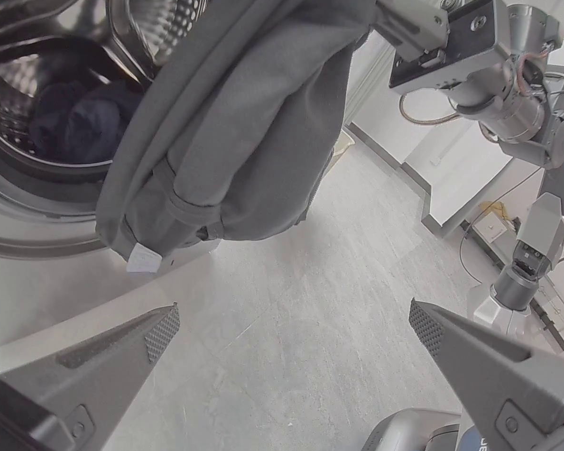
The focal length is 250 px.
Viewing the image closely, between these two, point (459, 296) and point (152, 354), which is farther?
point (459, 296)

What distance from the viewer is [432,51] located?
0.401 feet

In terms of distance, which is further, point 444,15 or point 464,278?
point 464,278

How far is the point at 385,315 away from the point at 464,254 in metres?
1.45

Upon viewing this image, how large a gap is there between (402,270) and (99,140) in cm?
124.5

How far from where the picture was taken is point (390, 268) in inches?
43.27

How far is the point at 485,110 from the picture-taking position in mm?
141

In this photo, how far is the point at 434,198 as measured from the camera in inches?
74.30

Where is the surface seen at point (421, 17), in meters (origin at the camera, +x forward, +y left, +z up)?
(0.105, -0.088, 0.126)

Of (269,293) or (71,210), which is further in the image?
(269,293)

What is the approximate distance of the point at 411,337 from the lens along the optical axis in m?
0.86

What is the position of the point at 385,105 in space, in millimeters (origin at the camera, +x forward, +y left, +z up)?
(2101, -1019, 1147)

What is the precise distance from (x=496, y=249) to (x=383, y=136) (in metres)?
1.65

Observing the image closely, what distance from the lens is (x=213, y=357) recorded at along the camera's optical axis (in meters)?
0.52

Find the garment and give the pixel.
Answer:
(251, 95)

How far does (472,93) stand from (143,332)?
0.789 ft

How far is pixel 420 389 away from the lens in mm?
712

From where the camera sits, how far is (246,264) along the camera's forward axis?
72.6 centimetres
